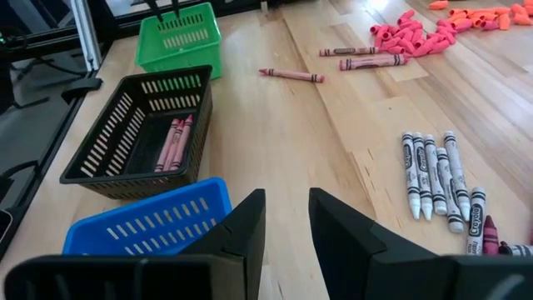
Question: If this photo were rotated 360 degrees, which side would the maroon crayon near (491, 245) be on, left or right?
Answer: Right.

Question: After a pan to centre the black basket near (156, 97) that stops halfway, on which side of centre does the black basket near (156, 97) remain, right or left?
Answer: Left.

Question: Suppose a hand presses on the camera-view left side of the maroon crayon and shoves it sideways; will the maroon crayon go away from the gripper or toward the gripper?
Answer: Away from the gripper.

